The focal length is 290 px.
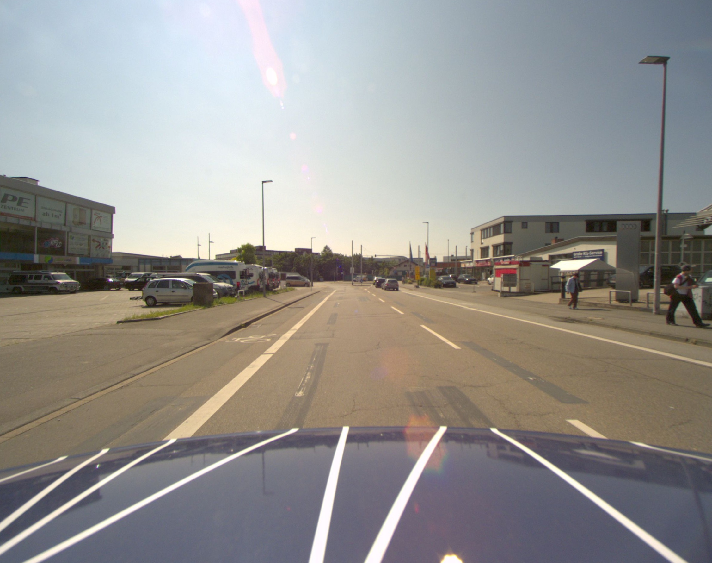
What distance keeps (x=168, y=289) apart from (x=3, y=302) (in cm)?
1458

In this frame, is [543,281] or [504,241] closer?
[543,281]

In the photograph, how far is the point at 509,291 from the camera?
2215 centimetres

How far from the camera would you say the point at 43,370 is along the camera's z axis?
512 centimetres

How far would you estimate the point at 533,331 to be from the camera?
891 cm

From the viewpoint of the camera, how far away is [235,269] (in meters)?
21.5

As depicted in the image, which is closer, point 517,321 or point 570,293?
point 517,321

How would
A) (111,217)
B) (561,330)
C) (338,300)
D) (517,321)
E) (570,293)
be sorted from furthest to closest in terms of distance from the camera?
1. (111,217)
2. (338,300)
3. (570,293)
4. (517,321)
5. (561,330)

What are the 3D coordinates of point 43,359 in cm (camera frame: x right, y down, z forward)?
(-650, 162, 574)

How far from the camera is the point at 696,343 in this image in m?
7.26

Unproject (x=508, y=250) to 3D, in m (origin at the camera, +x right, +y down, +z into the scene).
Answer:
(26.81, -5.39, 51.67)

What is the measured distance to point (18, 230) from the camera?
92.9ft

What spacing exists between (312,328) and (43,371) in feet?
20.8

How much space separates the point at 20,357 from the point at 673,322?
16874 millimetres

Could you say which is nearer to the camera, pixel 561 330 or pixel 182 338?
pixel 182 338

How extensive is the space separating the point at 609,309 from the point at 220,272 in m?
22.9

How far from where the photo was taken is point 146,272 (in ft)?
124

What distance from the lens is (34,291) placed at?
25.8 meters

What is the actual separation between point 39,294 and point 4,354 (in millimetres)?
30752

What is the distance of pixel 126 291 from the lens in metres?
30.1

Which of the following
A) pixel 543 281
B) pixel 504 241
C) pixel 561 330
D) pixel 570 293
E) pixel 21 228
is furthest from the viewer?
pixel 504 241

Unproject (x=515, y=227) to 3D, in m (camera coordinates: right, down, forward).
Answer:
(25.51, -8.60, 47.18)

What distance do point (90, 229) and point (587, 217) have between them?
70449 millimetres
